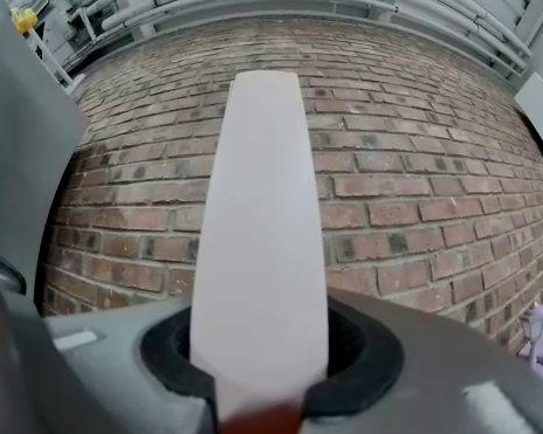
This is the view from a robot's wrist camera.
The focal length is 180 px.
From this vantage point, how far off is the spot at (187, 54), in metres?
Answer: 0.553
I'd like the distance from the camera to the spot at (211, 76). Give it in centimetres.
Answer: 46.7
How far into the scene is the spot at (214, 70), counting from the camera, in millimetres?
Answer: 480
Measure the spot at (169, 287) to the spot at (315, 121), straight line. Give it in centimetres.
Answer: 47.3
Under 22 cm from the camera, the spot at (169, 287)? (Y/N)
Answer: N
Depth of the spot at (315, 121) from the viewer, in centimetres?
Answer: 38.4
